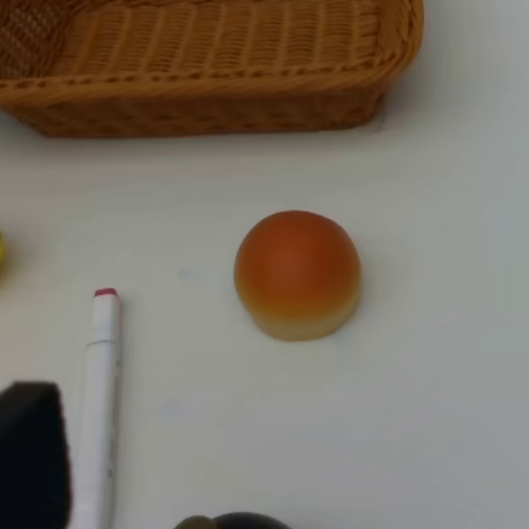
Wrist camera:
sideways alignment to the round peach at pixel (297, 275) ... 28 millimetres to the left.
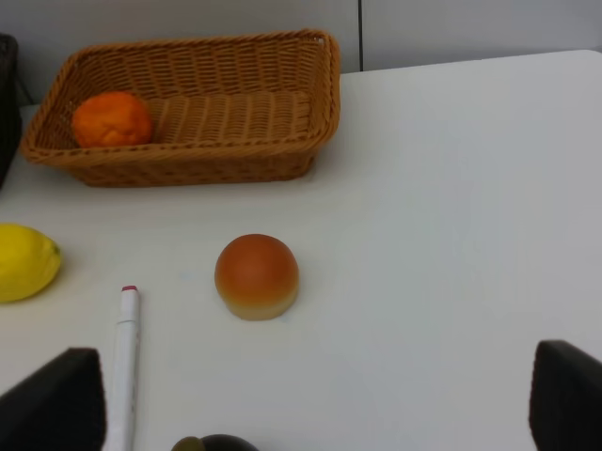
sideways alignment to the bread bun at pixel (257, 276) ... 27 millimetres to the left.
